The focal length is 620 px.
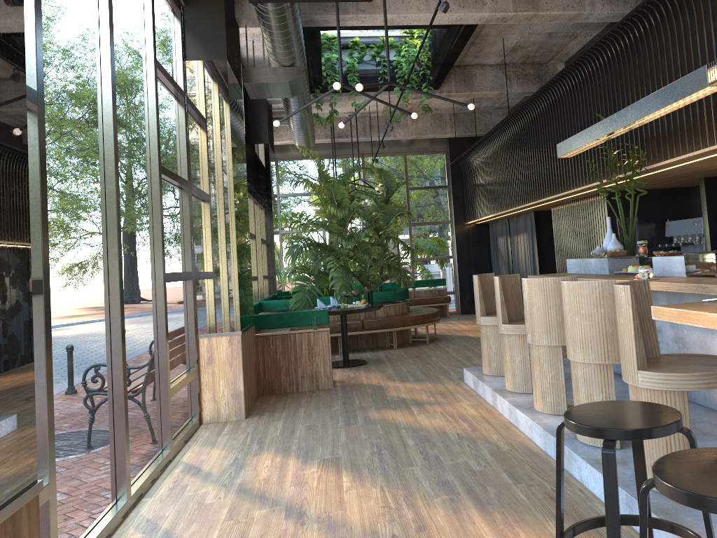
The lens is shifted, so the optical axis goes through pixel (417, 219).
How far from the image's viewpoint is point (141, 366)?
4093 mm

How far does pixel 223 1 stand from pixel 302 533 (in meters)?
4.67

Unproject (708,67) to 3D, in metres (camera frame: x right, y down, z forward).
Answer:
(1.92, -1.00, 4.11)

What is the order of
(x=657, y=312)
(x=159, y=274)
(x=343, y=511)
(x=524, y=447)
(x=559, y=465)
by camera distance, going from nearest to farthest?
(x=559, y=465), (x=657, y=312), (x=343, y=511), (x=524, y=447), (x=159, y=274)

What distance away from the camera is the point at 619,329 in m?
3.10

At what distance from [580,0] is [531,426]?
4.92 m

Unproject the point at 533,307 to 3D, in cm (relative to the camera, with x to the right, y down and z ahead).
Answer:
(84, 64, 450)

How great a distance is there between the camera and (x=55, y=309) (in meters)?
2.88

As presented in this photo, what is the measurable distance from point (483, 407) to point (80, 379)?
3.29 m

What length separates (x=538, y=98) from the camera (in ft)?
29.0

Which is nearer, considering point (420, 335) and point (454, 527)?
point (454, 527)

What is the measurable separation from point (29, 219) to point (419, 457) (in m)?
3.08

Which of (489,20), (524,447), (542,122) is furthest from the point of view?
(542,122)

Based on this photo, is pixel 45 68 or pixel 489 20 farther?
pixel 489 20

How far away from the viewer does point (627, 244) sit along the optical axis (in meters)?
5.99

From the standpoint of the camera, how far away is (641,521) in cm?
170

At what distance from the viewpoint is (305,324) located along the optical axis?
6.69 metres

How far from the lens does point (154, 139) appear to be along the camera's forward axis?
461 centimetres

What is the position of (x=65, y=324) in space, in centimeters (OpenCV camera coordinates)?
(-169, 50, 298)

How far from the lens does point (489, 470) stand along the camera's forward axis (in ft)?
12.4

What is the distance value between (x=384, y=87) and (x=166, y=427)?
10.6 ft

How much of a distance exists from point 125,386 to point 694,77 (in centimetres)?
412

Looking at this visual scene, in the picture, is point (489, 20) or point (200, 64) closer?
point (200, 64)
